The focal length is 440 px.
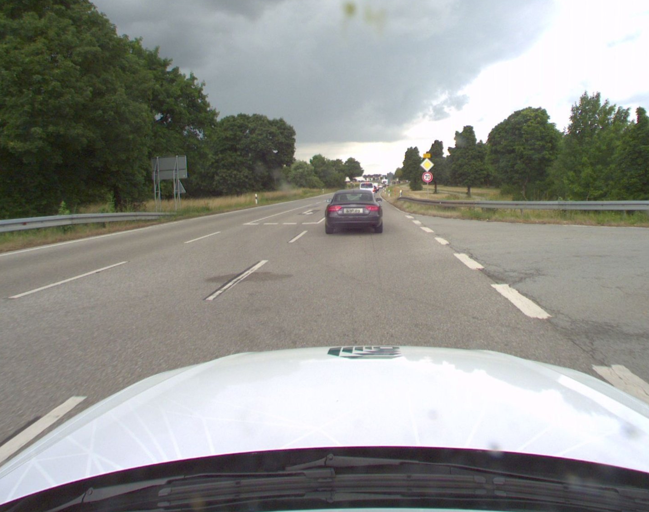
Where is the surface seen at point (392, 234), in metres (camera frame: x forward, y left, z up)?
(13.47, -2.14, 0.69)

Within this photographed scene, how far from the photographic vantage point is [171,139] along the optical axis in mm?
30439

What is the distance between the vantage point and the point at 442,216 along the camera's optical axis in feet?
64.4

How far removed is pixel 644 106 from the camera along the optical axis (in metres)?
25.1

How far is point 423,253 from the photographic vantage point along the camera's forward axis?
960 centimetres

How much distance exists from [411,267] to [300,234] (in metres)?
6.19

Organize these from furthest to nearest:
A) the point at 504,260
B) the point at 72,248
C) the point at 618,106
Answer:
the point at 618,106 → the point at 72,248 → the point at 504,260

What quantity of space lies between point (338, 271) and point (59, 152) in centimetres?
1501

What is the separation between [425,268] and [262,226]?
412 inches

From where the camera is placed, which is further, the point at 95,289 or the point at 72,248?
the point at 72,248

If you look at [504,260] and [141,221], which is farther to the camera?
[141,221]

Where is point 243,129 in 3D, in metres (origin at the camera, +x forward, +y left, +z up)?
(49.77, 9.17, 14.38)

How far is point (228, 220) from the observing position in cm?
2097

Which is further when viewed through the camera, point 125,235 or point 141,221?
point 141,221

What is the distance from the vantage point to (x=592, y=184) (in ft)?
101

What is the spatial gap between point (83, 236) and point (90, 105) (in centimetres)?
623

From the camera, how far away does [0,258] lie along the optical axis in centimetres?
1049

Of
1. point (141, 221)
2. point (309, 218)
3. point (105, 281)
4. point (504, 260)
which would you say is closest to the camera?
point (105, 281)

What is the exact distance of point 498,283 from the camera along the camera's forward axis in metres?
6.63

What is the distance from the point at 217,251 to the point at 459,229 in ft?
25.6

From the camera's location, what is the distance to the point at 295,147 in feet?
179

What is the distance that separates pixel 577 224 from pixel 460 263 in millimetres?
8553

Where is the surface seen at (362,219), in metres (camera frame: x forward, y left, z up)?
(12.76, -1.14, 1.08)
